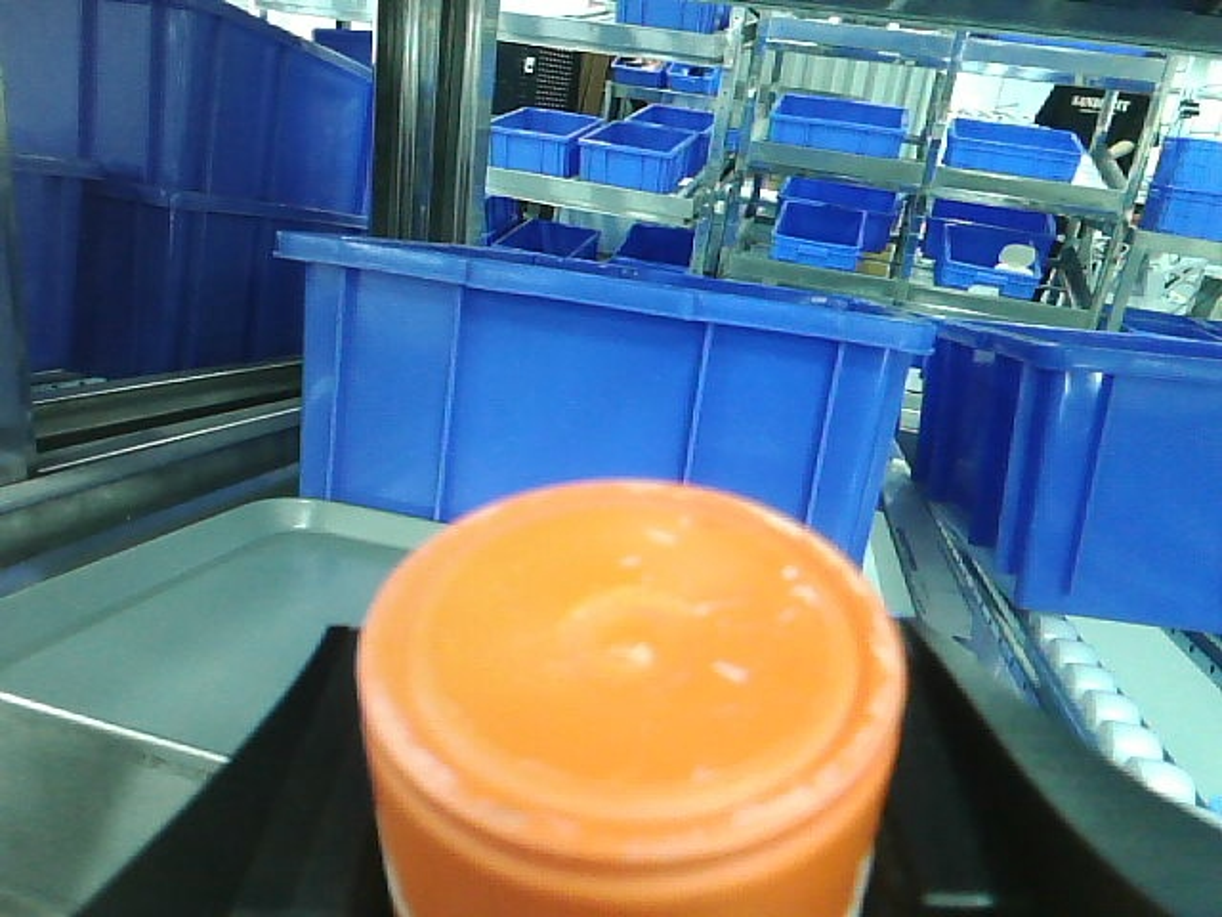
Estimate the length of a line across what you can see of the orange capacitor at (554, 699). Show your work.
True size ≈ 4.6 cm
Edges: (359, 699), (905, 699)
Apparent size = 905 - 359 = 546 px
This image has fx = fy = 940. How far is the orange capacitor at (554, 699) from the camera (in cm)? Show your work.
Distance from the camera = focal length · true size / apparent size = 940 · 4.6 / 546 = 7.9 cm
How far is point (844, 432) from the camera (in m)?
0.490
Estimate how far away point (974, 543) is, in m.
0.720
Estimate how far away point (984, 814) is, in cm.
8.3
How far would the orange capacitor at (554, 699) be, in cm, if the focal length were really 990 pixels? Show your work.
Distance from the camera = focal length · true size / apparent size = 990 · 4.6 / 546 = 8.3 cm
